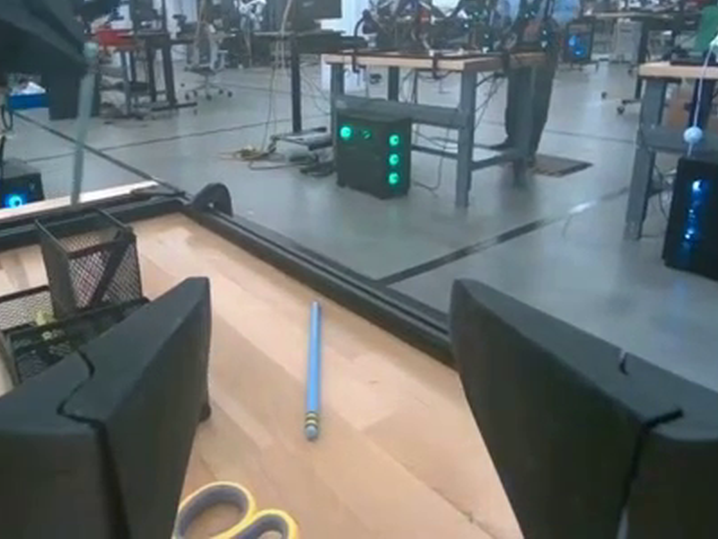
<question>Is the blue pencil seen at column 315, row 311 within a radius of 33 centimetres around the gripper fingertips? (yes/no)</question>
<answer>no</answer>
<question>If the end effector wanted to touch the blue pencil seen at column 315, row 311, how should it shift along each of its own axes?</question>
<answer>right 1.7 centimetres, then down 20.8 centimetres, then forward 36.1 centimetres</answer>
